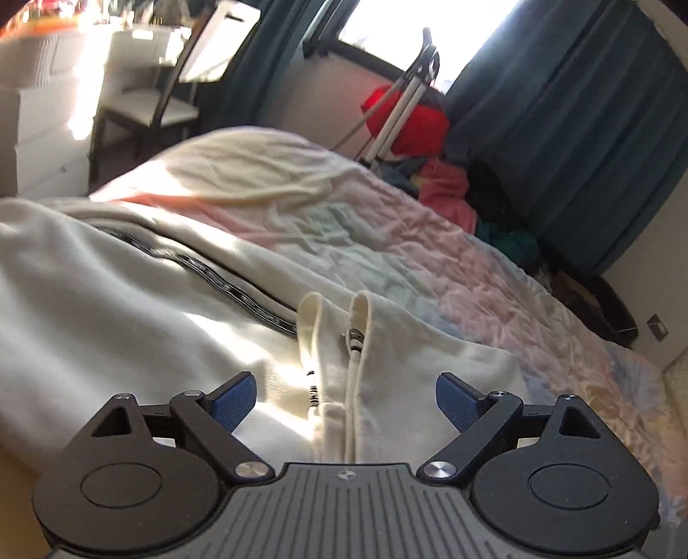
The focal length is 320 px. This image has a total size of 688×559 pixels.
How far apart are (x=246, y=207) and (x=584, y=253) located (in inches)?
86.22

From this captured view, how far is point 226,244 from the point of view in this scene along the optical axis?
0.921ft

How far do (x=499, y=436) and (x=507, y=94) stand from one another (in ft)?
5.94

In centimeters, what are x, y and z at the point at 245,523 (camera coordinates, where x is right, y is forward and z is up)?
(-1.8, 4.4, -3.9)

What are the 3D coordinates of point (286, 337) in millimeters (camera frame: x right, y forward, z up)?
(-55, 278, -32)

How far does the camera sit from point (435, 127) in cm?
119.0

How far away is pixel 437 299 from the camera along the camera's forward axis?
505mm

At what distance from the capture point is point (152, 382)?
0.16m

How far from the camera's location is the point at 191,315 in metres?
0.22

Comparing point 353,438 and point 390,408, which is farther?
point 390,408

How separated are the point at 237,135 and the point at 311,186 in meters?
0.20

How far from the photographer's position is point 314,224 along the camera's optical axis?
0.45m

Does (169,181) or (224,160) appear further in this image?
(224,160)

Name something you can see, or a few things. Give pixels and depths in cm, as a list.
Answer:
- pastel bedspread [494, 275]: 67.4 cm
- cream hoodie [107, 326]: 15.5 cm

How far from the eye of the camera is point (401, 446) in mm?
234

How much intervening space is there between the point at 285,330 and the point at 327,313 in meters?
0.04

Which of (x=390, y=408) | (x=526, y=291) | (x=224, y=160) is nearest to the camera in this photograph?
(x=390, y=408)

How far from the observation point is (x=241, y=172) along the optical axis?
0.43 meters
